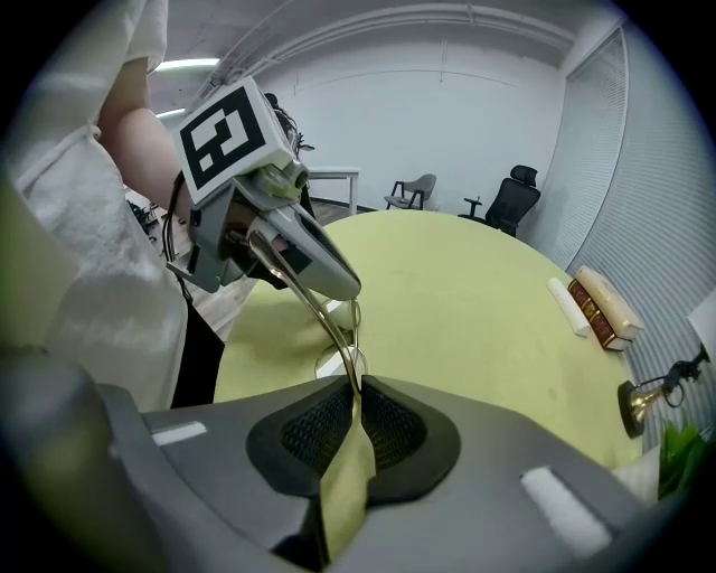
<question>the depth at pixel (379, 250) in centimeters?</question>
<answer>34.5 centimetres</answer>
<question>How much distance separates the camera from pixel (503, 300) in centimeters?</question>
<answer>25.3 centimetres</answer>
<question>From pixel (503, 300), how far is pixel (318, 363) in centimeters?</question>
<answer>32.8 centimetres</answer>
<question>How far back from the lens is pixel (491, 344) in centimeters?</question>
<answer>18.8 centimetres</answer>
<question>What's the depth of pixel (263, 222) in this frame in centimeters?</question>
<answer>10.1 centimetres</answer>
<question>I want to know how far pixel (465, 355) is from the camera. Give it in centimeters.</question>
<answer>17.7 centimetres</answer>
